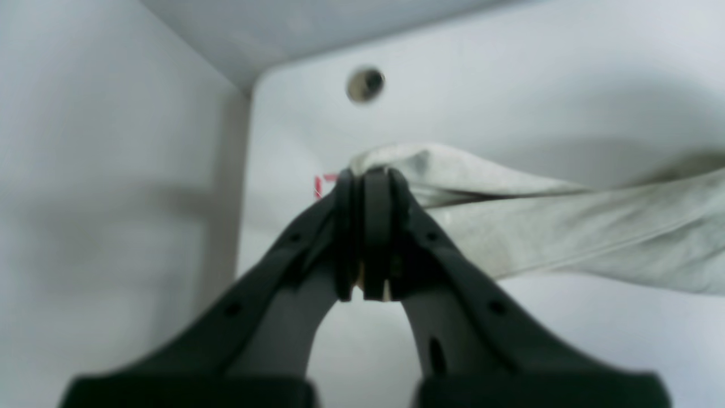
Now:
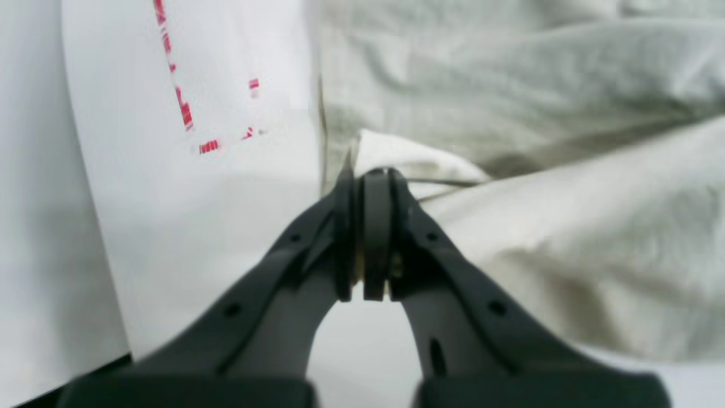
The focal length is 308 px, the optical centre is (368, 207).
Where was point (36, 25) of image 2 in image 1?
[225, 158]
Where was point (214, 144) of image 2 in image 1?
hidden
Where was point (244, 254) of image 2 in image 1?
[330, 351]
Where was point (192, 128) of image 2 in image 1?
hidden
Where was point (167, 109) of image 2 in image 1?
hidden
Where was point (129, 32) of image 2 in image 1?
[292, 190]
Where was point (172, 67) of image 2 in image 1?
hidden
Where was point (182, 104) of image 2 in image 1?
hidden
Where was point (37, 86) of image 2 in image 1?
[212, 194]
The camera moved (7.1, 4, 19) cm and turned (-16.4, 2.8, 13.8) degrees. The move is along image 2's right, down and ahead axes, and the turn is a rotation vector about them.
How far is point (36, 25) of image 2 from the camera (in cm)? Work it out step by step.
Match in image 1: (225, 158)
Lens distortion: too large to triangulate
Estimated depth ≈ 39.3 cm
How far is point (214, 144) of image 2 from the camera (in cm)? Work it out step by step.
Match in image 1: hidden, so can't triangulate
Estimated depth ≈ 28.3 cm
